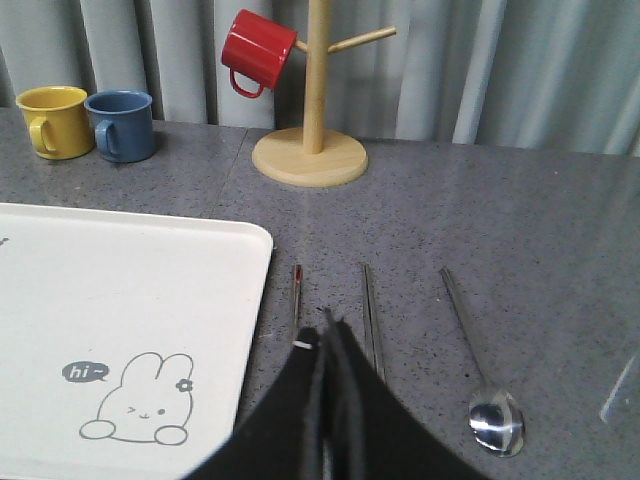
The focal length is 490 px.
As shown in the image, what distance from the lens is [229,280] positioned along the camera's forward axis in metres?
0.43

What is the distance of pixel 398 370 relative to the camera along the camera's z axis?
369 mm

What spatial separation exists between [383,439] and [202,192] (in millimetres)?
505

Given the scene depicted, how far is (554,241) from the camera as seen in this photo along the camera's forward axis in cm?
51.6

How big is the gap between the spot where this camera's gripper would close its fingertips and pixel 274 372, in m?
0.26

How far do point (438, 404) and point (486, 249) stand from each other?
0.20 metres

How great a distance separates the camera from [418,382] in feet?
1.18

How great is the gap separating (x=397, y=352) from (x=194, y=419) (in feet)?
0.51

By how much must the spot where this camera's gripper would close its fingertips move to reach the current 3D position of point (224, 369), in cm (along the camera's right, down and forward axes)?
(-7.0, 7.0, 24.0)

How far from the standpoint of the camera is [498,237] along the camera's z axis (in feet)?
1.70

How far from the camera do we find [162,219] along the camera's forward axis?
0.49 m

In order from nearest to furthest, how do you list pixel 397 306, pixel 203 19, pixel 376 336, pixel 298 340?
pixel 298 340 < pixel 376 336 < pixel 397 306 < pixel 203 19

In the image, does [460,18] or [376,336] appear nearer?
[376,336]

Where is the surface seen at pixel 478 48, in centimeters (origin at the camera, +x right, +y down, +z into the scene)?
(20.2, -22.6, 62.2)

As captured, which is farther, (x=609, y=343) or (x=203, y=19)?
(x=203, y=19)

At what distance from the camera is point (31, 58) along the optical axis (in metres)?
0.67

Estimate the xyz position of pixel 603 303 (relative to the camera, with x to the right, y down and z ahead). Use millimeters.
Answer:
(255, 67, 442)

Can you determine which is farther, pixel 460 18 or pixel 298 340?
pixel 460 18

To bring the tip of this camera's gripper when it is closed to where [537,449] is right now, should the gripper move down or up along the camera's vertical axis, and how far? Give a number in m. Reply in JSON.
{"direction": "down", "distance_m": 0.112}

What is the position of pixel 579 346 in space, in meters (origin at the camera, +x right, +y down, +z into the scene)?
(0.211, 0.095, 0.399)

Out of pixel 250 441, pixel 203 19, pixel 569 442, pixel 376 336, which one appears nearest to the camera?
pixel 250 441

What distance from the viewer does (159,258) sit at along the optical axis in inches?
17.78

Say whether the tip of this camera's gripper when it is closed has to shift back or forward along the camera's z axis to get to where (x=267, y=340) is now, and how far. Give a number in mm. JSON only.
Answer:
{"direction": "forward", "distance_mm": 267}

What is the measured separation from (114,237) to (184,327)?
0.14 m

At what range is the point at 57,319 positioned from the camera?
0.38 m

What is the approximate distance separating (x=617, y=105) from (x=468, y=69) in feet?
0.70

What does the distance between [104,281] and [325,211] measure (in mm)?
231
